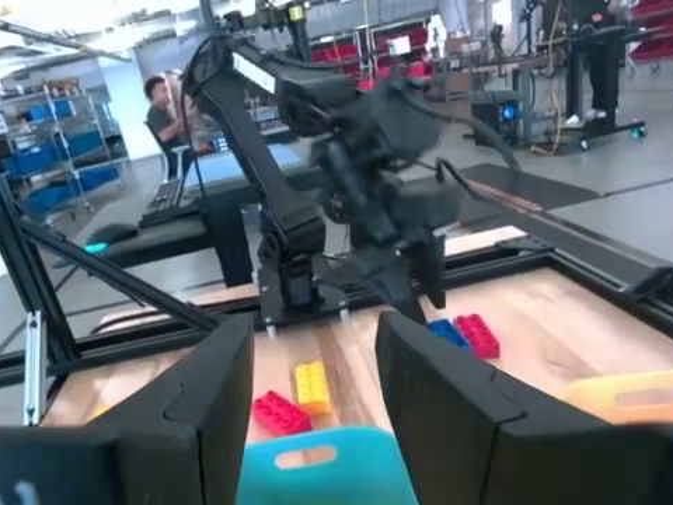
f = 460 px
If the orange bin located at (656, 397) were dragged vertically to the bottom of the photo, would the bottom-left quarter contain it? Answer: No.
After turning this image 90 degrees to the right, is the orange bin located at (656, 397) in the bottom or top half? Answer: Bottom.
